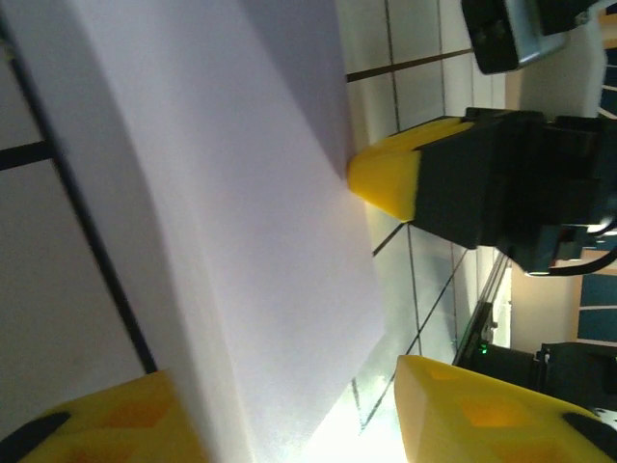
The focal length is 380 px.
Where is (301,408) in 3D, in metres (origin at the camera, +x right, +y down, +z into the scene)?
(-0.003, 0.083, 0.180)

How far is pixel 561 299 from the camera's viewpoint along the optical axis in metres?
0.69

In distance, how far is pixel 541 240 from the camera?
0.16 meters

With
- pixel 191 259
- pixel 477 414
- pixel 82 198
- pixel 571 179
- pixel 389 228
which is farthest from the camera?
pixel 389 228

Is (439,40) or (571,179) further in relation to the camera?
(439,40)

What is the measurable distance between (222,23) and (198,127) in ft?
0.12

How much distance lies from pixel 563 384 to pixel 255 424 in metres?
0.36

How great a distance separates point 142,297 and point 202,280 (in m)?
0.02

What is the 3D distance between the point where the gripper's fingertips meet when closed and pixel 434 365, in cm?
2.9

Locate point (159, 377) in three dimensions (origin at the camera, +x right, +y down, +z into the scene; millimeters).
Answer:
(-30, 29, 77)

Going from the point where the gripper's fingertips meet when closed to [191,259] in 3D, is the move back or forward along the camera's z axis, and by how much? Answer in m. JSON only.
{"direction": "forward", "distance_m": 0.029}

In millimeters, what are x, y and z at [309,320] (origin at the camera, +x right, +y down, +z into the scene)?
(2, 41, 180)

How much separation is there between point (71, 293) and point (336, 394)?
0.503 ft

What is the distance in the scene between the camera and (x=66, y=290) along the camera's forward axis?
0.09 m

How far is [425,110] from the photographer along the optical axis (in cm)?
28.4

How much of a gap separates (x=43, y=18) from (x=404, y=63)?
0.697 feet

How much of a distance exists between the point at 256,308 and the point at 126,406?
0.08 m

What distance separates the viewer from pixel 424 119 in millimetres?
283

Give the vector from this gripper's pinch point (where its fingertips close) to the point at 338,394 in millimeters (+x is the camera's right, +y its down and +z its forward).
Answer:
(16, 54, 114)

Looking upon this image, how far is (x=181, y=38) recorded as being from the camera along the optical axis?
4.46 inches

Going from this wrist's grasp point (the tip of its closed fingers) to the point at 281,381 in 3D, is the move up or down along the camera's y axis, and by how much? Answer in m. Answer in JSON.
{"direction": "down", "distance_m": 0.030}

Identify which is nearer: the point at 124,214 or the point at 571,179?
the point at 124,214

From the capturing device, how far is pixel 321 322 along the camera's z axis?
0.618 ft

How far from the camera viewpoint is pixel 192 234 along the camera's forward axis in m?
0.12

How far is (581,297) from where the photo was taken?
0.67 meters

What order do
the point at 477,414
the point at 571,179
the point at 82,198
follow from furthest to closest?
the point at 571,179 > the point at 82,198 > the point at 477,414

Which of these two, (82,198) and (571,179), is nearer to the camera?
(82,198)
